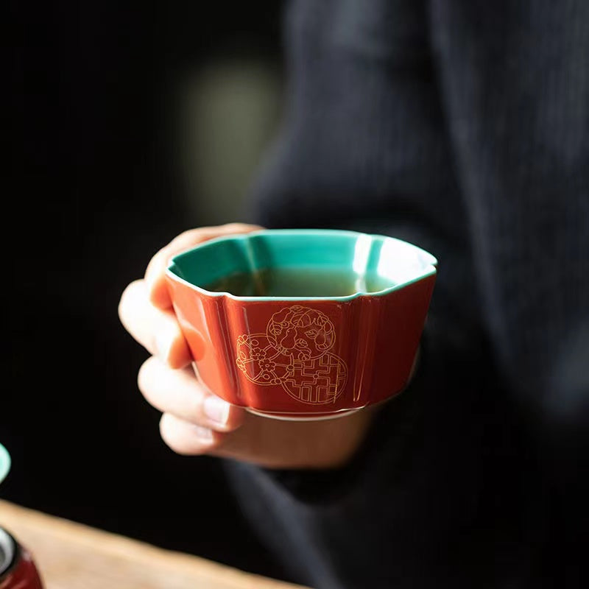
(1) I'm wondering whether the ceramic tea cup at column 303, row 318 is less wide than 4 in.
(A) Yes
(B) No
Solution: A
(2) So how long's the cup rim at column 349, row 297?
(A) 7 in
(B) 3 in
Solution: B
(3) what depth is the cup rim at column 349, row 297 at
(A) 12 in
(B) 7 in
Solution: A
